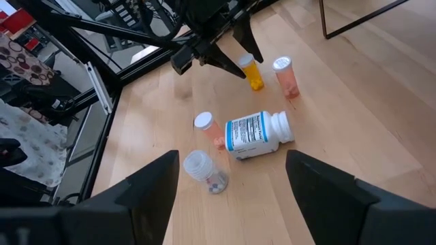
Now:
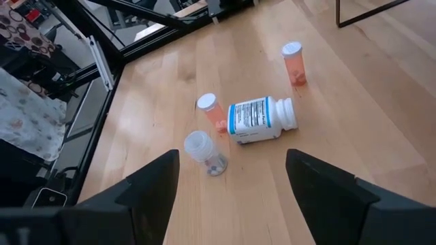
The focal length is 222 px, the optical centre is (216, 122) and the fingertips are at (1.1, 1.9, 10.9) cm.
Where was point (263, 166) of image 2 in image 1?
[263, 180]
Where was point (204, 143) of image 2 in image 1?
[203, 162]
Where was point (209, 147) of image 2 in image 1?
[208, 165]
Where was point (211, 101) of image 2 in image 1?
[208, 120]
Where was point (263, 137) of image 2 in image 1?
[261, 151]
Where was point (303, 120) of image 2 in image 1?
[299, 132]
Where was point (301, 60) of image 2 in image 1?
[292, 74]
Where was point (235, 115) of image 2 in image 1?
[232, 131]
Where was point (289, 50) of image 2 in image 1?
[279, 64]
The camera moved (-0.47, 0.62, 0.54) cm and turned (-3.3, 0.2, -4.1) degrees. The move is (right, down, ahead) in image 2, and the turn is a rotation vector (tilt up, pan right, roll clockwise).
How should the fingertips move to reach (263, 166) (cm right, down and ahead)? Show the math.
Match in image 1: (263, 180)
Lens distortion: small
Without the rotation = (263, 180) rotated by (3.3, -0.2, 4.1) degrees = (258, 170)
Parallax in x = 258 - 263 = -5 px, too small to triangulate
Estimated depth ≈ 26.9 cm
Right of the camera = (x - centre x) × depth / focal length = (263 - 216) × 26.9 / 222 = 5.7 cm
Down from the camera = (y - centre y) × depth / focal length = (166 - 122) × 26.9 / 222 = 5.3 cm
Offset = (right, down, depth) - fingertips = (5.7, 5.3, 26.9) - (1.1, 1.9, 10.9) = (4.6, 3.4, 16.0) cm
Between the fingers? no
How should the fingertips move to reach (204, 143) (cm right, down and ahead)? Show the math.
Match in image 1: (203, 162)
Lens distortion: small
Without the rotation = (203, 162) rotated by (3.3, -0.2, 4.1) degrees = (200, 148)
Parallax in y = 148 - 143 = 5 px, too small to triangulate
Estimated depth ≈ 25.3 cm
Right of the camera = (x - centre x) × depth / focal length = (204 - 216) × 25.3 / 222 = -1.4 cm
Down from the camera = (y - centre y) × depth / focal length = (143 - 122) × 25.3 / 222 = 2.4 cm
Offset = (right, down, depth) - fingertips = (-1.4, 2.4, 25.3) - (1.1, 1.9, 10.9) = (-2.5, 0.5, 14.4) cm
Between the fingers? no
